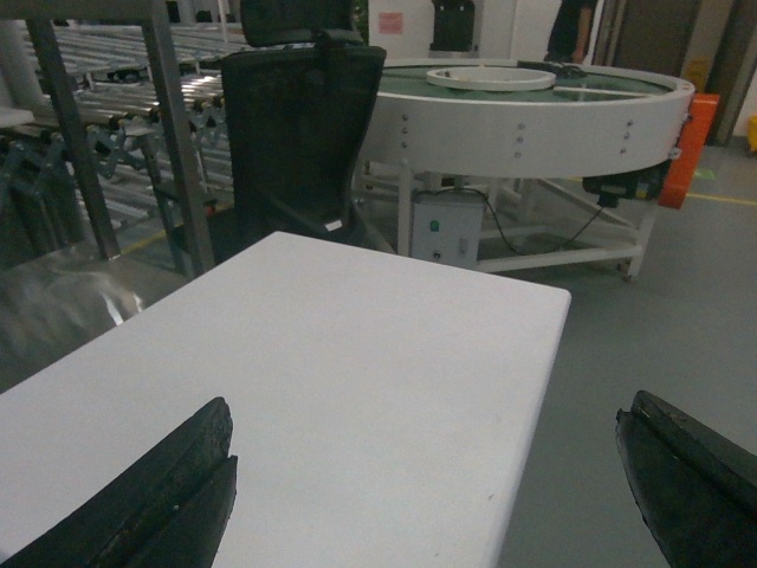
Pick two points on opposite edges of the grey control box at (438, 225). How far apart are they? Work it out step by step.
True size ≈ 25.4 cm
Endpoints: (413, 222), (480, 231)
Size in the image = √((480 - 413)² + (231 - 222)²) = 68 px
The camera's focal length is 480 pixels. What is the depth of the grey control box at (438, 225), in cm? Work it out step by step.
Depth = focal length · true size / size in the image = 480 · 25.4 / 68 = 179.3 cm
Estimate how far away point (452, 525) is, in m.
0.35
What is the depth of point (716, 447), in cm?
8.4
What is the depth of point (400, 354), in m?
0.54
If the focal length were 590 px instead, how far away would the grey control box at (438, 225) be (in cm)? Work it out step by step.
Depth = focal length · true size / size in the image = 590 · 25.4 / 68 = 220.4 cm
